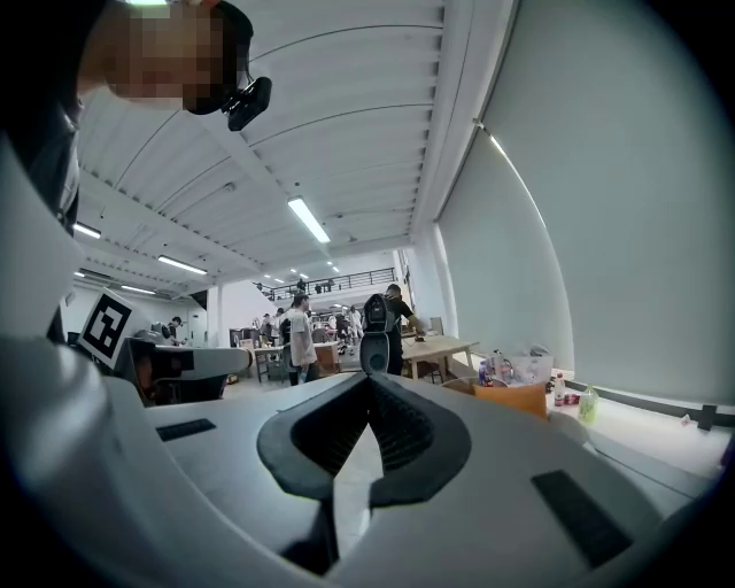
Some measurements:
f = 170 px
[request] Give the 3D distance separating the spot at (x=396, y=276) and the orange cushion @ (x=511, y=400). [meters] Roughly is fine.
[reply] 4.3 m
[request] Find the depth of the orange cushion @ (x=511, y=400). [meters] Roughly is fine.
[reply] 0.6 m
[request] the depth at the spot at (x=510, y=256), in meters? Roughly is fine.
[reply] 1.2 m
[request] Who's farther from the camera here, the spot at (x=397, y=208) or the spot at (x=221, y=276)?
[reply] The spot at (x=221, y=276)
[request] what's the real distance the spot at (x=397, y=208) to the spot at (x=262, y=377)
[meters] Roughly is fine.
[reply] 4.9 m
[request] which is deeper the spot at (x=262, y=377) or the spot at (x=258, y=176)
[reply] The spot at (x=262, y=377)
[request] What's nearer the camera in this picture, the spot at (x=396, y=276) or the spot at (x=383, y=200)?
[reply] The spot at (x=383, y=200)
